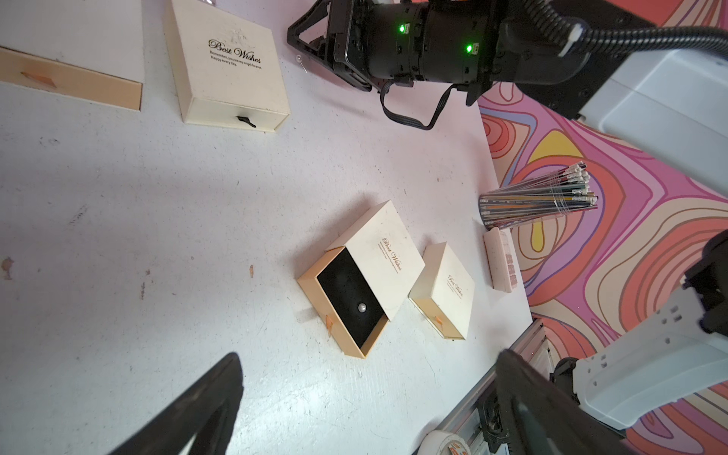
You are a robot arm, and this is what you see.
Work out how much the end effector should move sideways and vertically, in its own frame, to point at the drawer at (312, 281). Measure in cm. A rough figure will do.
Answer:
5 left, 6 down
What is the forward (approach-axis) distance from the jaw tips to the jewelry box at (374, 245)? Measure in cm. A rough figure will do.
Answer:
17
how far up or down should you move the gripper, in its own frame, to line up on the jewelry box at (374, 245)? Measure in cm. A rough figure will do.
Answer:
5 down
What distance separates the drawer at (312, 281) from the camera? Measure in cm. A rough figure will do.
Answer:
23
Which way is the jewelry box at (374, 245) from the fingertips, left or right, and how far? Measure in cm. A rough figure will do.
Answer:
1 right
